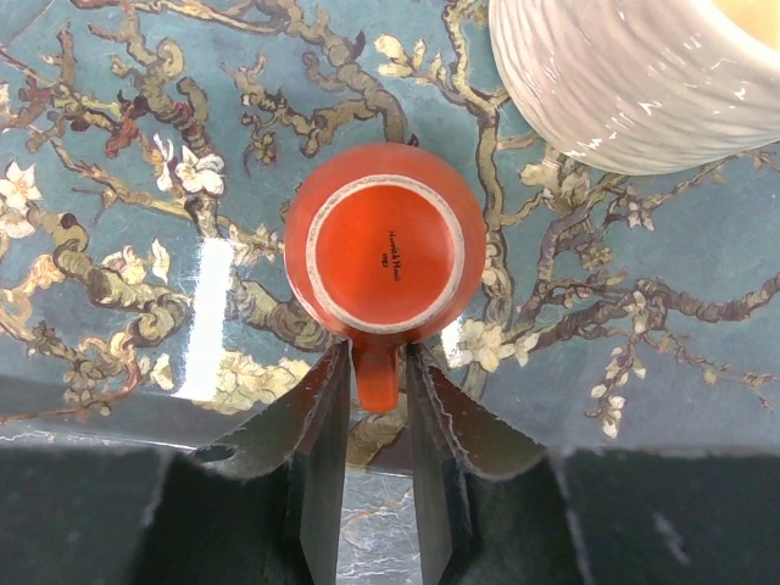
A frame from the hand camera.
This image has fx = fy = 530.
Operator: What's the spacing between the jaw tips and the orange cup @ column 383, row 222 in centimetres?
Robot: 4.2 cm
